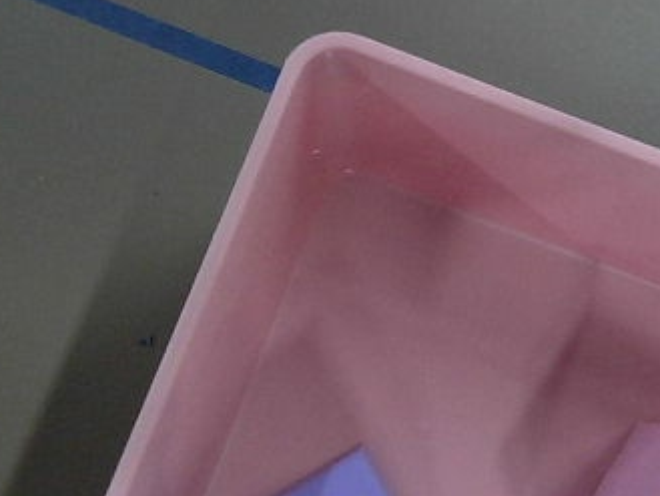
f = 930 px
What's the range from the camera to the spot at pixel [293, 256]? Tell me briefly. Answer: The spot at pixel [293, 256] sits about 12.2 inches away.
For the log: distance between the spot at pixel [610, 254] and the spot at pixel [426, 364]? Tell me briefly. Answer: Estimated: 2.8 inches.
Find the distance between the spot at pixel [309, 205] and the spot at pixel [604, 87]. Tell me briefly. Answer: My estimate is 4.6 inches.
Camera distance of the spot at pixel [604, 87]? Tell me briefly. Answer: Close to 12.9 inches.
please estimate depth for the spot at pixel [426, 364]
Tell me briefly. Answer: 12.3 inches or so.
Distance of the spot at pixel [73, 422] from the lens? Tell me briefly. Answer: Depth: 12.5 inches.
